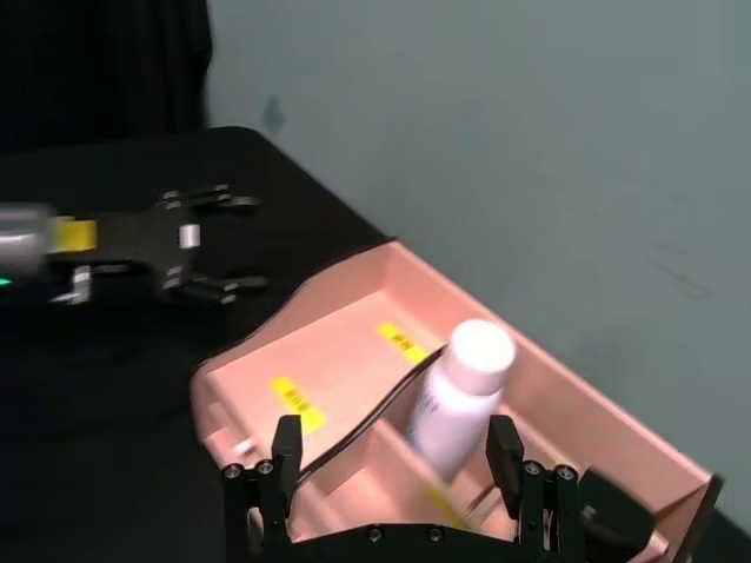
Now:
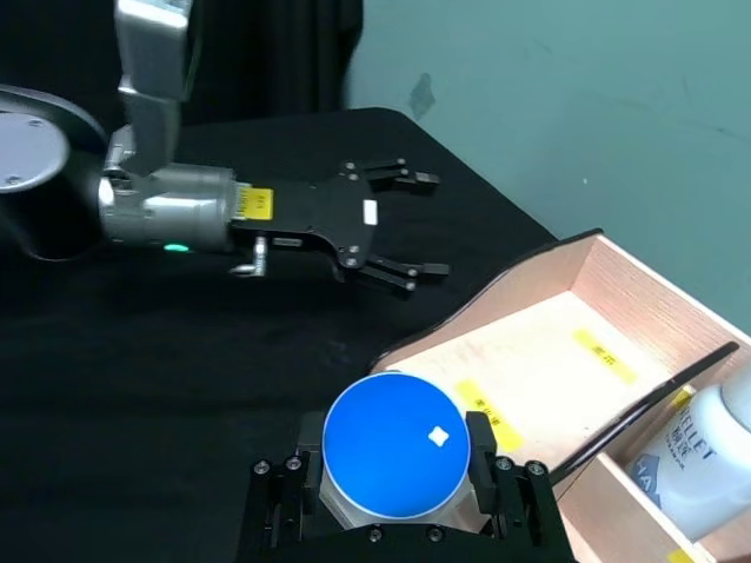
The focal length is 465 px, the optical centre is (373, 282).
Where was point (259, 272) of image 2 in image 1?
[83, 299]
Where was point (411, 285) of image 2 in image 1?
[228, 299]
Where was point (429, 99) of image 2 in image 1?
[279, 118]
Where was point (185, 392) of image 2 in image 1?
[22, 422]
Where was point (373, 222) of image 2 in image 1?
[196, 243]
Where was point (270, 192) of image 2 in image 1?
[94, 223]
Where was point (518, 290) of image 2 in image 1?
[328, 294]
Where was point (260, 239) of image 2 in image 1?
[84, 268]
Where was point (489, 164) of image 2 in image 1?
[335, 179]
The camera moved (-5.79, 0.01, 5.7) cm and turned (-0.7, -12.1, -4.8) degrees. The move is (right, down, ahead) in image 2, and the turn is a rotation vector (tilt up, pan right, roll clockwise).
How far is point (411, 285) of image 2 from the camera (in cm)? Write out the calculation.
Same point in image 1: (228, 299)
Lens distortion: small
With the camera's turn undone = (228, 299) rotated by (0.7, 12.1, 4.8) degrees = (330, 285)
Parallax in x = 330 - 411 = -81 px
Pixels from centre = 330 - 373 = -43 px
Depth = (focal length * move right - pixels from centre * move ahead) / parallax = (465 * (-5.79) - (-43) * 5.7) / (-81) = (-2692.35 - (-245.1)) / (-81) = -2447.25 / (-81) = 30.2 cm
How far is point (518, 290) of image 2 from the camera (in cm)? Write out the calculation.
Same point in image 1: (328, 294)
Lens distortion: small
With the camera's turn undone = (328, 294) rotated by (0.7, 12.1, 4.8) degrees = (426, 289)
Parallax in x = 426 - 518 = -92 px
Pixels from centre = 426 - 373 = 53 px
Depth = (focal length * move right - pixels from centre * move ahead) / parallax = (465 * (-5.79) - 53 * 5.7) / (-92) = (-2692.35 - 302.1) / (-92) = -2994.45 / (-92) = 32.5 cm
